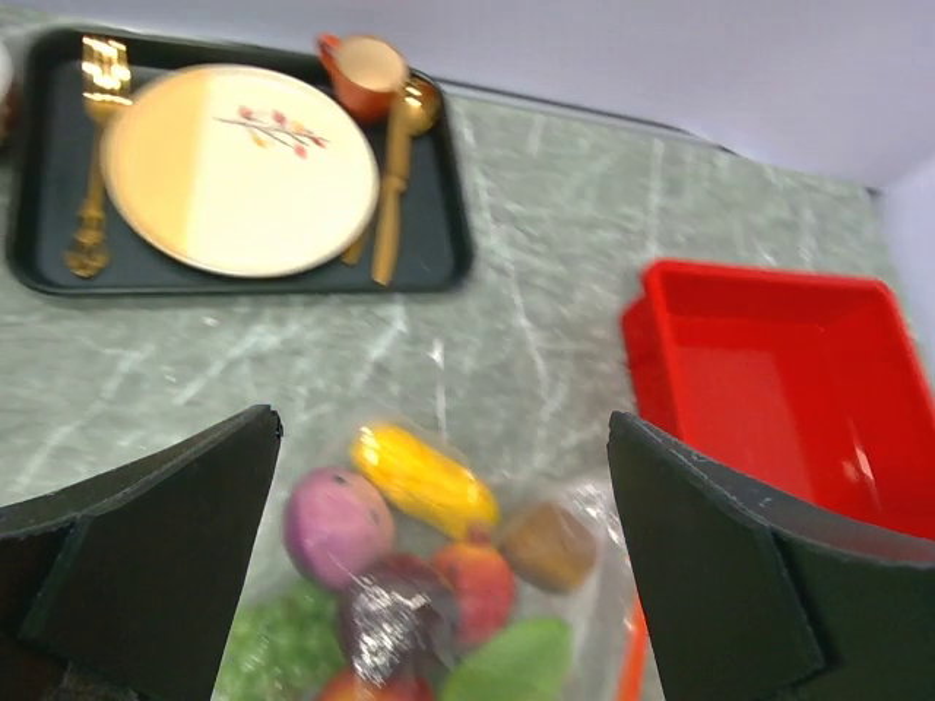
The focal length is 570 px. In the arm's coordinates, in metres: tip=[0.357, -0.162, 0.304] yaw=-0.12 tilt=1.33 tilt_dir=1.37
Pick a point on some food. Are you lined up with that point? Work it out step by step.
Food: at (339, 529)
Where the gripper would land if it went straight down: (338, 529)
Gap right in the image ~ 0.001 m
Gap up in the image ~ 0.000 m
Image right, in the arm's axes = (cos(yaw), sin(yaw)) = (cos(-0.12), sin(-0.12)) = (0.993, -0.120)
Image up, in the arm's axes = (-sin(yaw), cos(yaw)) = (0.120, 0.993)
Move = gap right * image right + gap up * image up = 0.001 * (0.993, -0.120) + 0.000 * (0.120, 0.993) = (0.001, 0.000) m
Target = tip + move = (0.357, -0.162) + (0.001, 0.000) = (0.358, -0.162) m
Distance to move = sqrt(0.001**2 + 0.000**2) = 0.001 m
Lined up (within 0.02 m)? 0.001 < 0.02, so yes
